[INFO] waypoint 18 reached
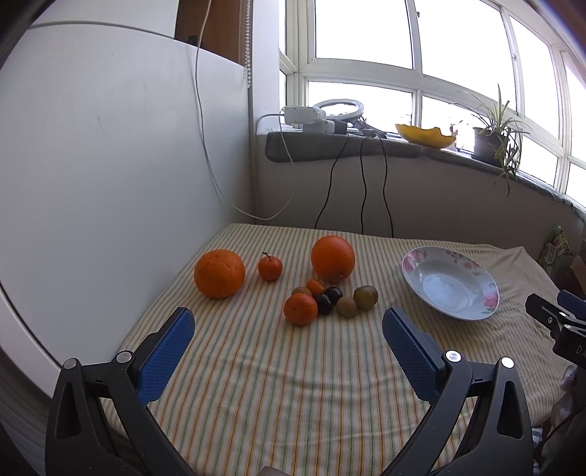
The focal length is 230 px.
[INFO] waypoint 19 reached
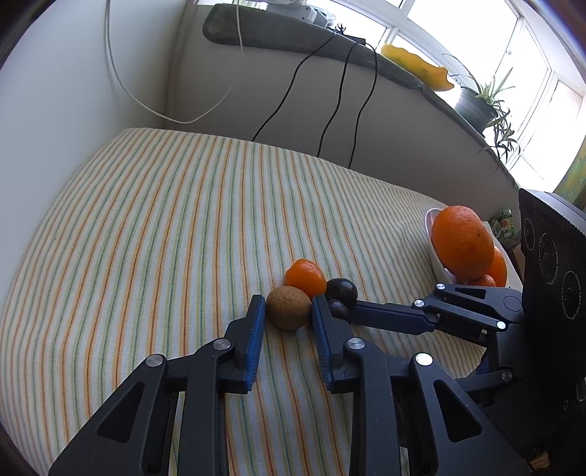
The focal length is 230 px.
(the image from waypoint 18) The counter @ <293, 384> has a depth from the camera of 18.7 cm.
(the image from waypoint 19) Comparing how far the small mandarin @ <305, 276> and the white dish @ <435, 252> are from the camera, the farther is the white dish.
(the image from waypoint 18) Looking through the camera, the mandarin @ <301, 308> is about 24.9 cm away.
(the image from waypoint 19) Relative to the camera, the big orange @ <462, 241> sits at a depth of 14.7 cm.
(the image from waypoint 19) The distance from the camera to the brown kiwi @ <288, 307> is 11.9 cm.
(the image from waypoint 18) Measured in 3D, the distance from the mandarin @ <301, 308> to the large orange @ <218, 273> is 11.4 cm.
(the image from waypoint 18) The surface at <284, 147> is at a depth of 56.0 cm.
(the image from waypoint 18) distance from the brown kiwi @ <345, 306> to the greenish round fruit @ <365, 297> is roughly 2.8 cm
